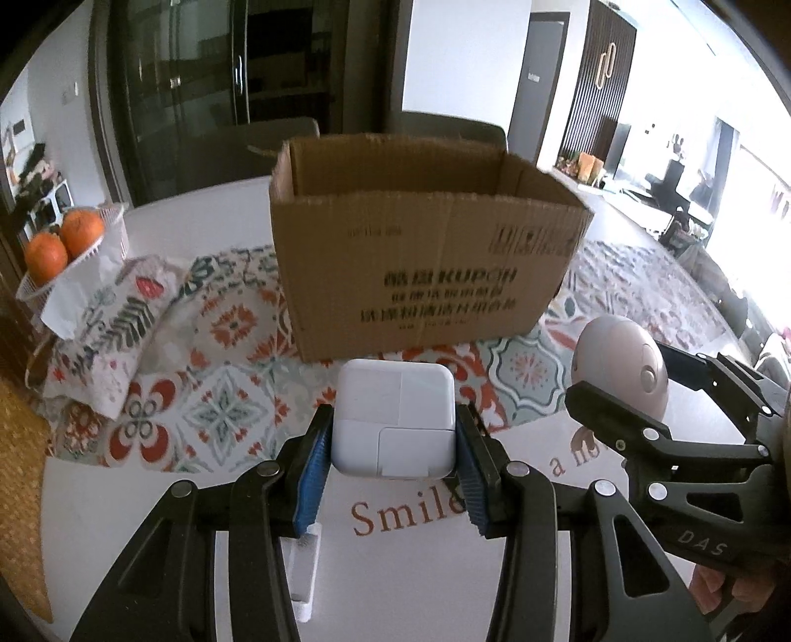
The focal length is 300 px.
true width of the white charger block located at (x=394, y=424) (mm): 42
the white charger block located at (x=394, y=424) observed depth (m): 0.099
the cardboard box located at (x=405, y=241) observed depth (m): 0.174
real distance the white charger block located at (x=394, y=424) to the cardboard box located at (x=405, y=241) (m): 0.114
